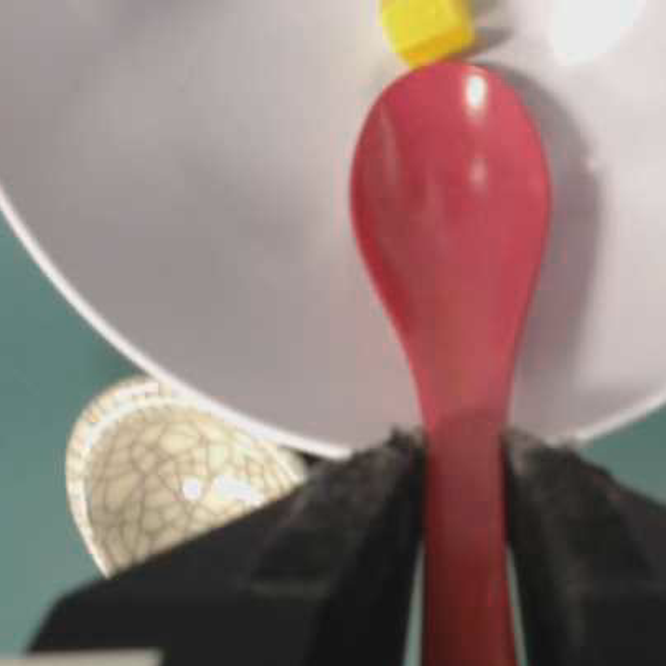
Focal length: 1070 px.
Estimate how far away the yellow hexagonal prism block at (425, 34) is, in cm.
20.0
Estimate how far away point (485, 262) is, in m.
0.177
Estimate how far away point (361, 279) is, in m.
0.210
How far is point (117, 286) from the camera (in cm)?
19.1
